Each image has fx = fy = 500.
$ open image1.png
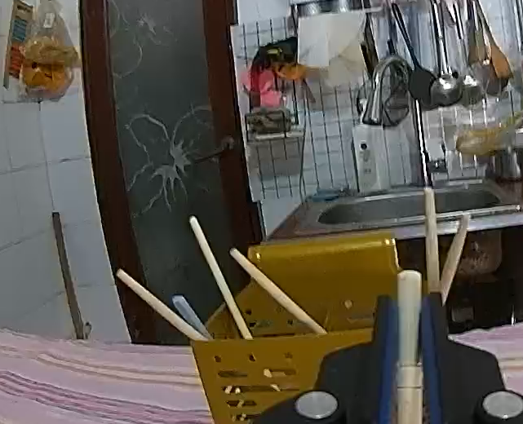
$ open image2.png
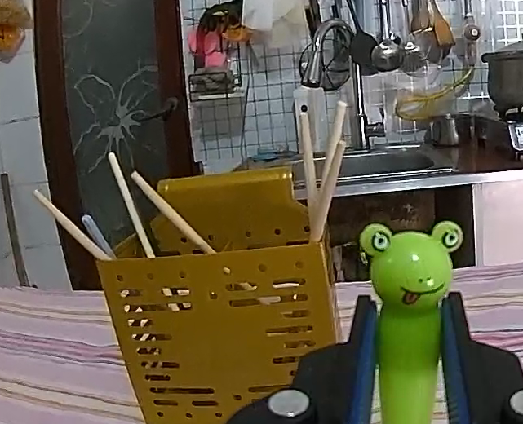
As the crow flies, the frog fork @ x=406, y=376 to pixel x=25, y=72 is 2.04 m.
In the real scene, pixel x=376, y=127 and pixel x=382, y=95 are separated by 0.10 m, point to point.
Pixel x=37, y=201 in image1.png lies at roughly 1.88 m from the camera.
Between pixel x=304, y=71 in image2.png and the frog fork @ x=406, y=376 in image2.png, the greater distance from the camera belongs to pixel x=304, y=71 in image2.png.
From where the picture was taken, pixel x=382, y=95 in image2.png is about 1.51 m away.
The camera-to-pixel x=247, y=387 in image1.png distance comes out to 0.30 m.
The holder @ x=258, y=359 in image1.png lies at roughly 0.29 m from the camera.
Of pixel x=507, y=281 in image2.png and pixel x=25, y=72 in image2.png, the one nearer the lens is pixel x=507, y=281 in image2.png.
